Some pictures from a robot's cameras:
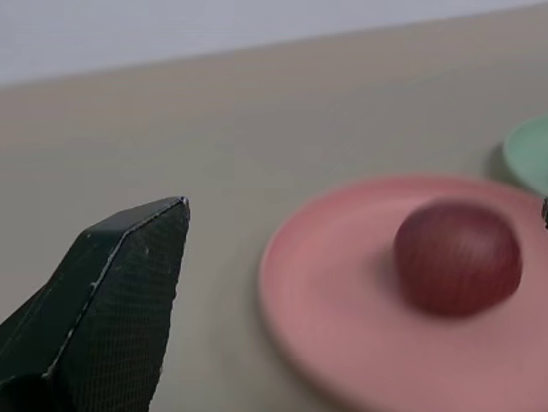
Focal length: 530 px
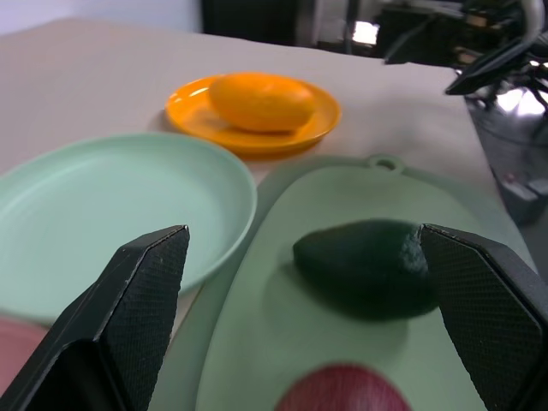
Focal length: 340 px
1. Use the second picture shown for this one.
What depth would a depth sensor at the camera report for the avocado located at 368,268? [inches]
roughly 6.9 inches
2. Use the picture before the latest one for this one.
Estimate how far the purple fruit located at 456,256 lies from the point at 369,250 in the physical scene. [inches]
roughly 3.1 inches
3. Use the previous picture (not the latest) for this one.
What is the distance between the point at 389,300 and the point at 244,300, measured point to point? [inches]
roughly 3.1 inches
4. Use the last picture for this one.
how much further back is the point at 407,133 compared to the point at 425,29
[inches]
roughly 3.4 inches
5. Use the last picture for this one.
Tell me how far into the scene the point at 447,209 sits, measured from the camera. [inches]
roughly 10.8 inches
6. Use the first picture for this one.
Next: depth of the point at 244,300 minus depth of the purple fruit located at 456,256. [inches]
roughly 2.1 inches
